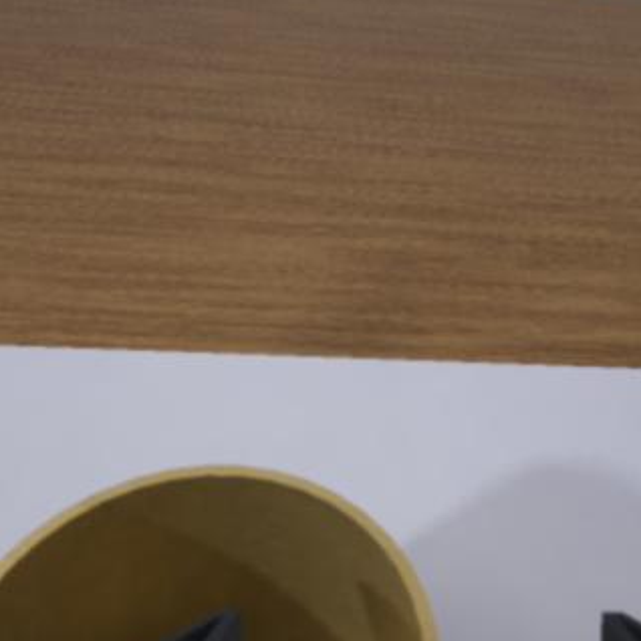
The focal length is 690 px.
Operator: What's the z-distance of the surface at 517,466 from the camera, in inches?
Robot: ~11.6 inches
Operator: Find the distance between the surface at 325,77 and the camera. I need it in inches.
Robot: ~101.2 inches
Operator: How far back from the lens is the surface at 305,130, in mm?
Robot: ~2213 millimeters
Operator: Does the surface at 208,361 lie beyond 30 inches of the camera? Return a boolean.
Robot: false
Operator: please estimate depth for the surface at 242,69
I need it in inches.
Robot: ~101.6 inches
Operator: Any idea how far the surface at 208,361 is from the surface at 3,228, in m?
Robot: ~1.524 meters
